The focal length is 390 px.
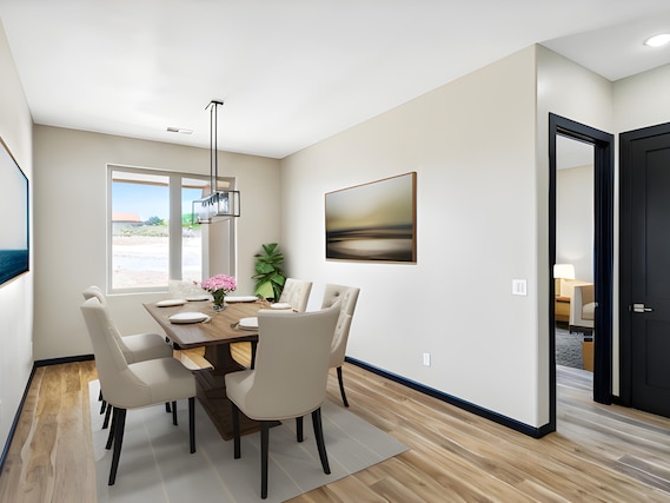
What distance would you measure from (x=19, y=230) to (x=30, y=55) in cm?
130

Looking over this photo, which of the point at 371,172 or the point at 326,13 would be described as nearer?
the point at 326,13

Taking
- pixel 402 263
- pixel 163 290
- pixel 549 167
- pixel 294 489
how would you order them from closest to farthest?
pixel 294 489 → pixel 549 167 → pixel 402 263 → pixel 163 290

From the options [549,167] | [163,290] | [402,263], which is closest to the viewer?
[549,167]

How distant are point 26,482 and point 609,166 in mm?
4697

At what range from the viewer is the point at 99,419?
3.16 m

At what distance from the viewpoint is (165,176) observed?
216 inches

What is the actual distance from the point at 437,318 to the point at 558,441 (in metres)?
1.26

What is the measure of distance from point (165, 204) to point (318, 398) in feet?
13.6

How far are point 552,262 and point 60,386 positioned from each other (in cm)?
459

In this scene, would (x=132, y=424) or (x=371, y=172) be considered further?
(x=371, y=172)

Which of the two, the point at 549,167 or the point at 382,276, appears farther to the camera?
the point at 382,276

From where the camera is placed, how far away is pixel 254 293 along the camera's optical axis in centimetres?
601

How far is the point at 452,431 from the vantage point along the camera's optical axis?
9.31 ft

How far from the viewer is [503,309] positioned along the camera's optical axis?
9.61ft

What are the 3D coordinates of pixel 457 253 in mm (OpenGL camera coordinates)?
(1044, -20, -3312)

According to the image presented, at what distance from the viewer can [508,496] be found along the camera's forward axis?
2087mm

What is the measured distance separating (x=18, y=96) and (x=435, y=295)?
388 centimetres

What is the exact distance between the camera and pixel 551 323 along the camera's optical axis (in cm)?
280

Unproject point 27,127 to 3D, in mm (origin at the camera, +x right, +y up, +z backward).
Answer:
(-3029, 1221, -4001)

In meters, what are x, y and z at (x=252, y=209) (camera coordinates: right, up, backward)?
(-1.25, 0.65, -6.05)

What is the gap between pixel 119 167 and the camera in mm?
5180

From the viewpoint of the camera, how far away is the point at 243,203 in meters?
5.99
